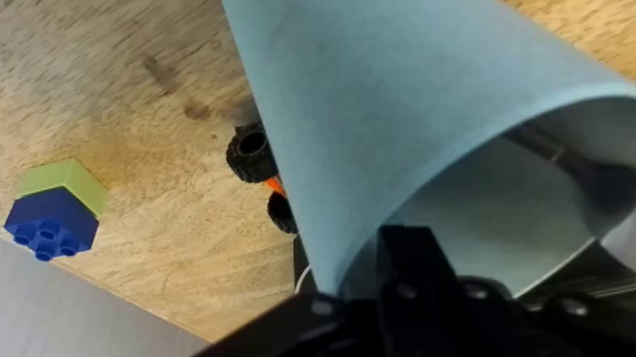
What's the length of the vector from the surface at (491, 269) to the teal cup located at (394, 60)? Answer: 77 millimetres
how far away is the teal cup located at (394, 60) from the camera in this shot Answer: 130 millimetres
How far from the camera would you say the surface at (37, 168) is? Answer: 340 millimetres
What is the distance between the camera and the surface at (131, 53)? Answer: 272 millimetres
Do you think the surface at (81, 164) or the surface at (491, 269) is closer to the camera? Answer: The surface at (491, 269)
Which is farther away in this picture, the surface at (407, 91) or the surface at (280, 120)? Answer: The surface at (280, 120)
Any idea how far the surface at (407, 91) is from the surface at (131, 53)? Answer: 185 millimetres
